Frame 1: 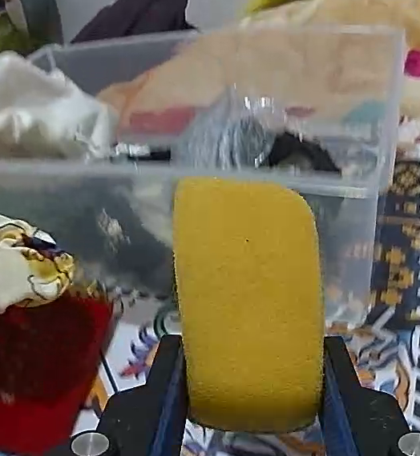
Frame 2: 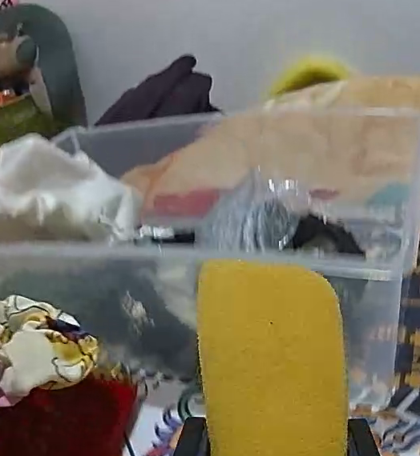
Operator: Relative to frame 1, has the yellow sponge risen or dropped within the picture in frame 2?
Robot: Dropped
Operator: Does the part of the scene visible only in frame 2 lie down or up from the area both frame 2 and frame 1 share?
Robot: Up
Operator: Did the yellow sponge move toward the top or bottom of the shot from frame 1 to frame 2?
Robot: Bottom
